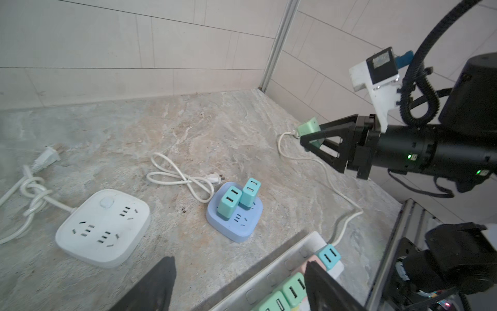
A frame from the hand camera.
Query: Someone told to hand over the left one of the blue square socket block at (x=328, y=255) and the teal plug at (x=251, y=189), as seen in this photo, gives the blue square socket block at (x=328, y=255). Was that wrong?
Result: Yes.
Query: Scrolling through this picture from its lower end, which of the teal plug or the blue square socket block at (x=328, y=255) do you come across first?
Result: The blue square socket block.
Query: Turn this photo 90° to the right: does the blue square socket block at (x=328, y=255) end up above or below the teal plug?
Result: Below.
Query: Reading the picture downward from its upper edge, which comes last, the teal plug or the blue square socket block at (x=328, y=255)?
Result: The blue square socket block.
